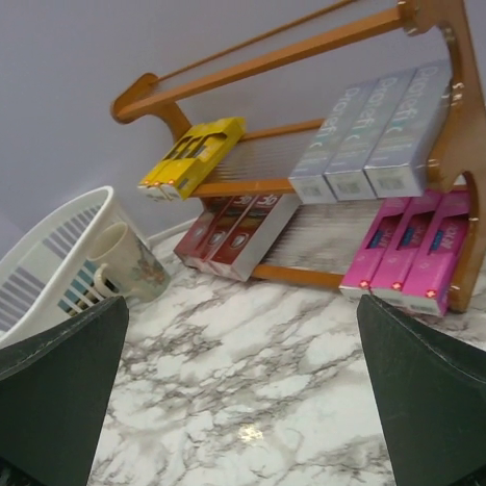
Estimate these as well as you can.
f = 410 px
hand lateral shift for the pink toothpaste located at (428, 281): Right 7.3 in.
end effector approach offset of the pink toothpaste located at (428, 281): 6.6 in.
